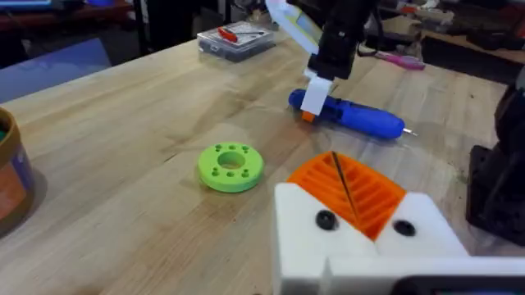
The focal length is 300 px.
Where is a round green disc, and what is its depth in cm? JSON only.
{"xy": [230, 160], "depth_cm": 42.8}
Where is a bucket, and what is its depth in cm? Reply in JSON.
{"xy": [17, 181], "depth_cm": 30.2}
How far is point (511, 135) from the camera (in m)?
0.352
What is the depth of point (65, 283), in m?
0.278
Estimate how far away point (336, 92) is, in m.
0.650
